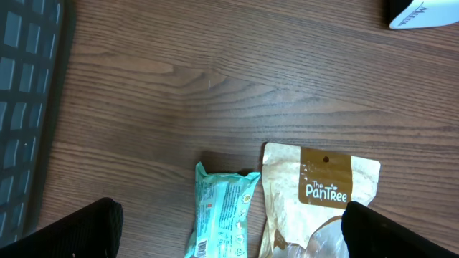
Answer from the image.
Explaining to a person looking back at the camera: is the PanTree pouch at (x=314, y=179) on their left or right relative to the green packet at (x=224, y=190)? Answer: Left
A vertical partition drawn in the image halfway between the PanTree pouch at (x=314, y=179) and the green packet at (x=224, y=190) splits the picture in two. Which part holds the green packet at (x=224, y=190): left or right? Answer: Left
